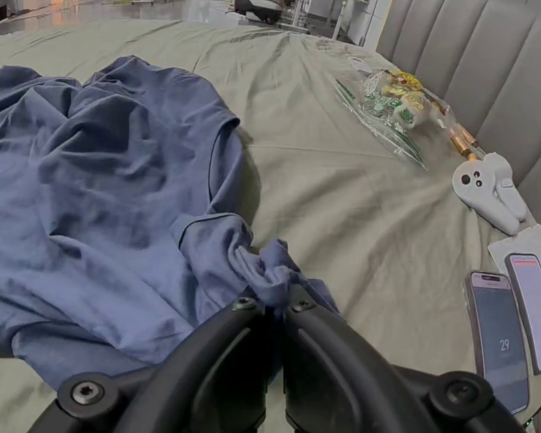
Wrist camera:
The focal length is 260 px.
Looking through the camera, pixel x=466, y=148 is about 39.5 centimetres away.
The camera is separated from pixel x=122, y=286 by 14.6 centimetres.
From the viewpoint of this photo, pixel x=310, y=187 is 27.1 centimetres away.
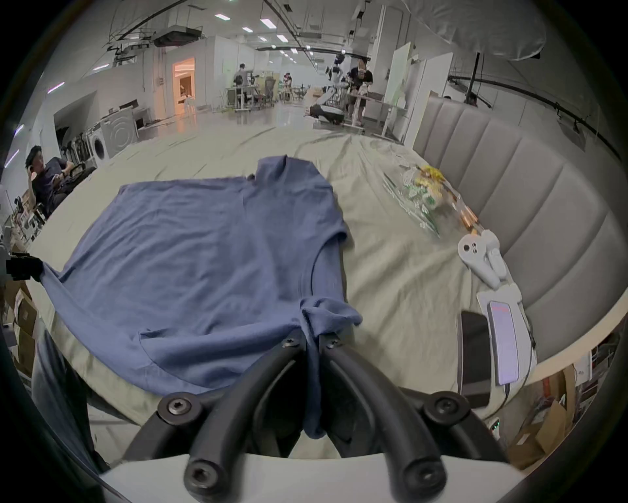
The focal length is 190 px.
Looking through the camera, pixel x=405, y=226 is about 36.3 centimetres away.
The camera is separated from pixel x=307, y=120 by 264.0 centimetres.
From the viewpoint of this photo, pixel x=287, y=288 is 23.8 centimetres away.
